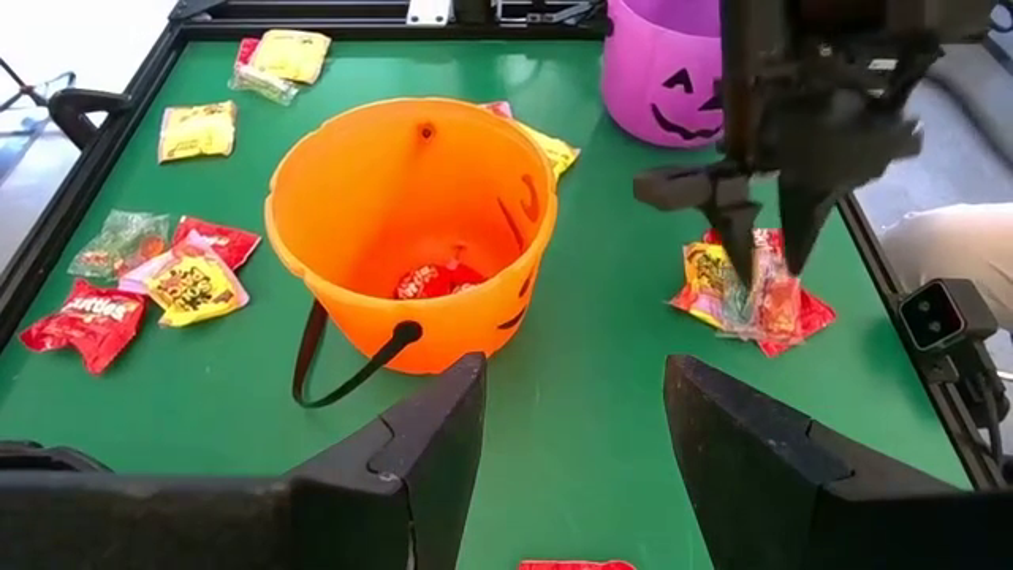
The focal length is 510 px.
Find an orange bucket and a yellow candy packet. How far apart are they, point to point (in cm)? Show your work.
Orange bucket: at (413, 187), depth ≈ 40.9 cm
Yellow candy packet: at (198, 127), depth ≈ 53.2 cm
Offset in the image plane ≈ 26.5 cm
Depth offset = 53.2 − 40.9 = 12.3 cm
Distance = √(offset in the image plane² + depth offset²) = √(26.5² + 12.3²) = 29.2 cm
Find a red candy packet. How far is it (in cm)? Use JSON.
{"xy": [97, 322], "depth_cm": 39.5}
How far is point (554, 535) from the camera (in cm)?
32.9
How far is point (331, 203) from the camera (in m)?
0.37
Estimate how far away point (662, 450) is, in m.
0.36
